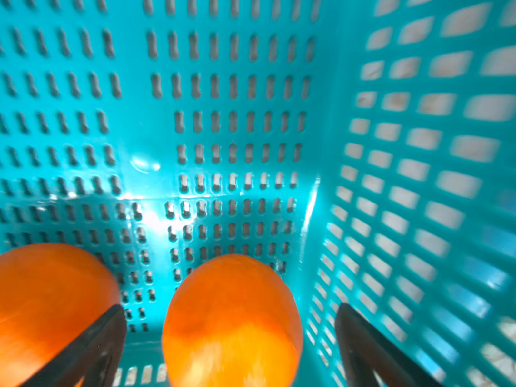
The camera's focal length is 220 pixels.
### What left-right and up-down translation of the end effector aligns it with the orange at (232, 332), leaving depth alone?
right: 0.0 cm, down: 0.7 cm

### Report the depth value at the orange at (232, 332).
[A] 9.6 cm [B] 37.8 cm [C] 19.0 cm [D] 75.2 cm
[A] 9.6 cm

